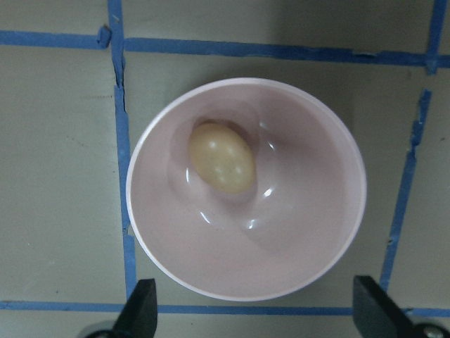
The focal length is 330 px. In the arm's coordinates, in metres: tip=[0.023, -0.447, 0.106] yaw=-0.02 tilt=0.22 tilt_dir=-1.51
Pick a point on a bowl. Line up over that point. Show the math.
Bowl: pixel (258, 243)
Spot straight below the gripper: (239, 199)
Gap right in the picture ≈ 0.014 m
Gap up in the picture ≈ -0.033 m
Picture right, in the arm's axes = (cos(yaw), sin(yaw)) = (cos(-0.02), sin(-0.02)) = (1.000, -0.020)
Picture up, in the arm's axes = (-sin(yaw), cos(yaw)) = (0.020, 1.000)
Move = gap right * picture right + gap up * picture up = 0.014 * (1.000, -0.020) + (-0.033) * (0.020, 1.000) = (0.013, -0.033) m
New position = tip + move = (0.023, -0.447) + (0.013, -0.033) = (0.036, -0.480) m
Length of the move = sqrt(0.013^2 + (-0.033)^2) = 0.035 m
Lined up before the move (within 0.02 m)? 0.035 >= 0.02, so no
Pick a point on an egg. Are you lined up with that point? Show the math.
Egg: pixel (222, 158)
Spot straight below the gripper: (239, 199)
Gap right in the picture ≈ -0.014 m
Gap up in the picture ≈ 0.042 m
Picture right, in the arm's axes = (cos(yaw), sin(yaw)) = (cos(-0.02), sin(-0.02)) = (1.000, -0.020)
Picture up, in the arm's axes = (-sin(yaw), cos(yaw)) = (0.020, 1.000)
Move = gap right * picture right + gap up * picture up = -0.014 * (1.000, -0.020) + 0.042 * (0.020, 1.000) = (-0.013, 0.042) m
New position = tip + move = (0.023, -0.447) + (-0.013, 0.042) = (0.010, -0.405) m
Length of the move = sqrt((-0.013)^2 + 0.042^2) = 0.044 m
Lined up (within 0.02 m)? 0.044 >= 0.02, so no
